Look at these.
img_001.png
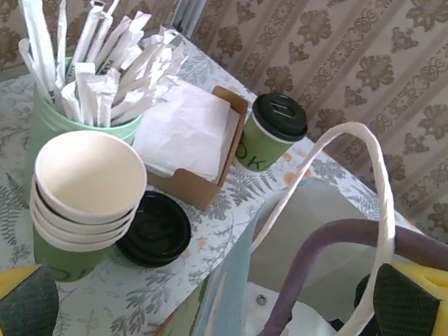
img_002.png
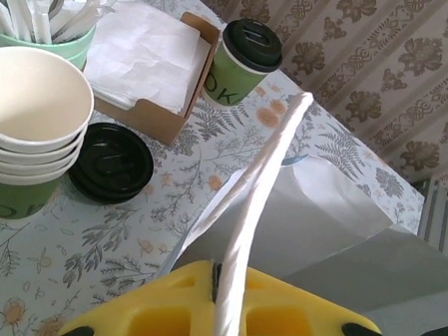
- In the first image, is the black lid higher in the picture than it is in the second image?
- No
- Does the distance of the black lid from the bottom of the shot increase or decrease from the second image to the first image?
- Decrease
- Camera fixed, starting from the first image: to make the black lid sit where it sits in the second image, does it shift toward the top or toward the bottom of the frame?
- Toward the top
